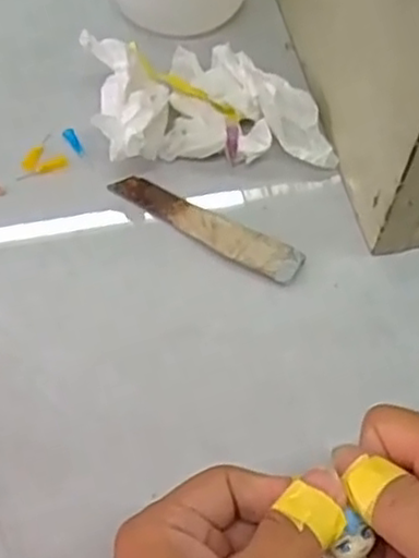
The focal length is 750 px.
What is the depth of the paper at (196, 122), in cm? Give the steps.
Opposite edges: (92, 123), (322, 131)
Real size ≈ 13.7 cm
Size in the image = sqrt((322 - 92)^2 + (131 - 123)^2) = 230 px
Depth = focal length * real size / size in the image = 750 * 13.7 / 230 = 44.7 cm
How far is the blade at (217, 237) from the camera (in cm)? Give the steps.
Opposite edges: (110, 184), (298, 272)
Real size ≈ 11.7 cm
Size in the image = sqrt((298 - 110)^2 + (272 - 184)^2) = 208 px
Depth = focal length * real size / size in the image = 750 * 11.7 / 208 = 42.2 cm
